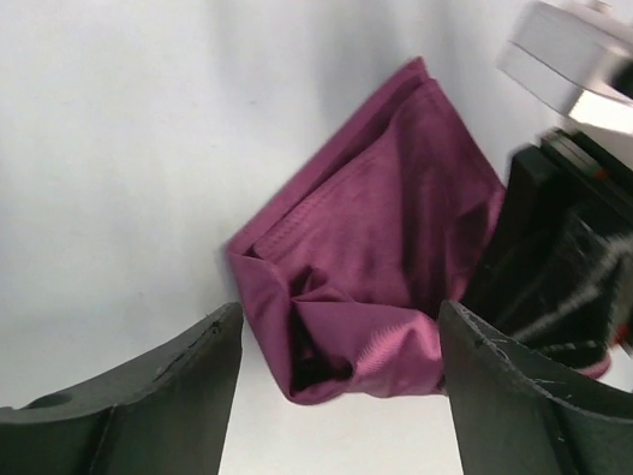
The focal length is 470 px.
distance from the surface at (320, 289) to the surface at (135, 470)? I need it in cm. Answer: Approximately 14.0 cm.
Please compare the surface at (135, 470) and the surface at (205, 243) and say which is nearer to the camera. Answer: Should be the surface at (135, 470).
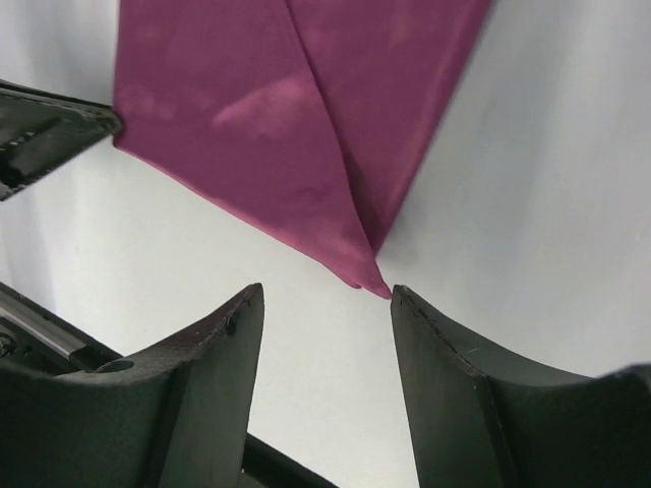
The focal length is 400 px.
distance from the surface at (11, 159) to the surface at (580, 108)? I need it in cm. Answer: Approximately 31.2 cm.
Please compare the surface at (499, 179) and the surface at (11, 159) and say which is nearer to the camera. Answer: Should be the surface at (499, 179).
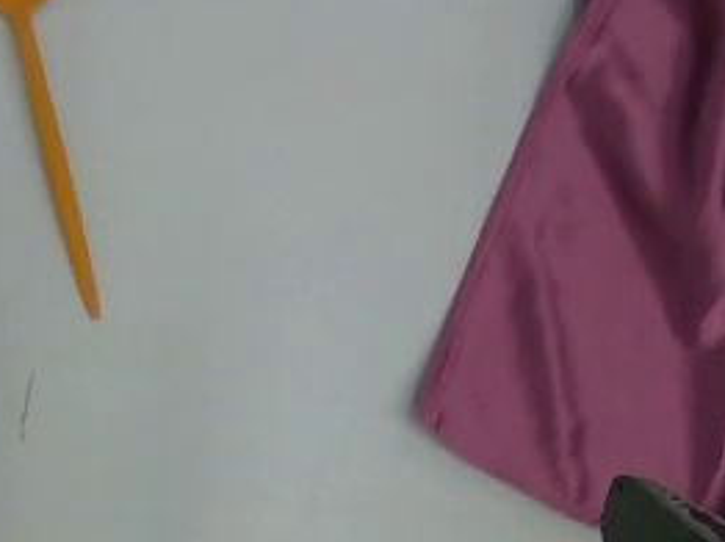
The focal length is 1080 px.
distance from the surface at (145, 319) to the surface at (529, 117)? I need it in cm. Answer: Approximately 20.6 cm.
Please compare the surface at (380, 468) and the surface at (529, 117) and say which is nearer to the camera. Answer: Should be the surface at (380, 468).
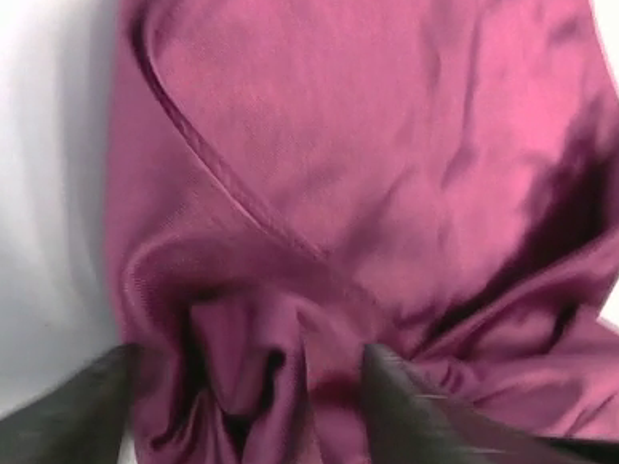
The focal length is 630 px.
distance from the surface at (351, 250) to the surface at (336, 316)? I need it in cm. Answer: Approximately 1.9 cm.
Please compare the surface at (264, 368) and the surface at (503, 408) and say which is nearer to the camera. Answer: Should be the surface at (264, 368).
